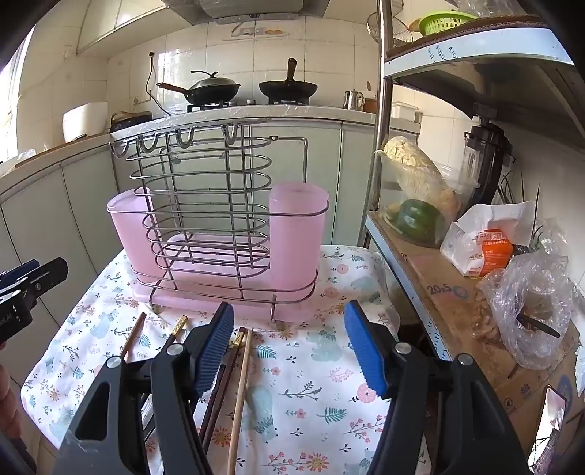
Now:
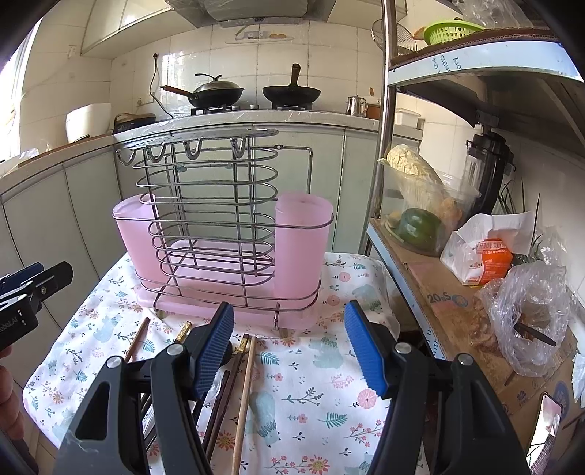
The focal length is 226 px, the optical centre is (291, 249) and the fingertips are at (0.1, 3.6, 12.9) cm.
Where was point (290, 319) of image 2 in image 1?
[287, 311]
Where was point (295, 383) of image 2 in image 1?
[293, 377]
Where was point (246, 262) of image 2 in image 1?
[242, 255]
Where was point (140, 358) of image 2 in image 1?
[136, 354]
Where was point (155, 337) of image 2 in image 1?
[151, 332]
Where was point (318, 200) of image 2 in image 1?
[313, 189]
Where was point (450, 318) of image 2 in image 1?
[451, 309]
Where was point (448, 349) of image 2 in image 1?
[449, 341]
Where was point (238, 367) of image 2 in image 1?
[234, 361]
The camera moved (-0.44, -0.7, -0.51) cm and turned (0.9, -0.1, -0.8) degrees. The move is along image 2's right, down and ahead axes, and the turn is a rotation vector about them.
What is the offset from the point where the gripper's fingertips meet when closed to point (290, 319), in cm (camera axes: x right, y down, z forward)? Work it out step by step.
In image 1: (287, 311)
Lens distortion: small
Corrected for the turn = (287, 311) rotated by (-0.9, 0.1, 0.8) degrees = (286, 315)
Disparity in x = 286 - 290 = -4 px, too small to triangulate
Depth by eye: about 26.7 cm
Right of the camera: about -0.2 cm
Down from the camera: about 8.6 cm
From the fingertips = (right, down, depth) - fingertips = (-0.2, 8.6, 26.7) - (0.1, 3.6, 12.9) = (-0.3, 5.0, 13.8) cm
Between the fingers? no
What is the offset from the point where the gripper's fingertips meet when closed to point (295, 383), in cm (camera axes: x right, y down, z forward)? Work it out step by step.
In image 1: (293, 377)
Lens distortion: too large to triangulate
Depth by eye: about 22.1 cm
Right of the camera: about 0.4 cm
Down from the camera: about 15.1 cm
From the fingertips = (right, down, depth) - fingertips = (0.4, 15.1, 22.1) - (0.1, 3.6, 12.9) = (0.3, 11.5, 9.2) cm
Between the fingers? no
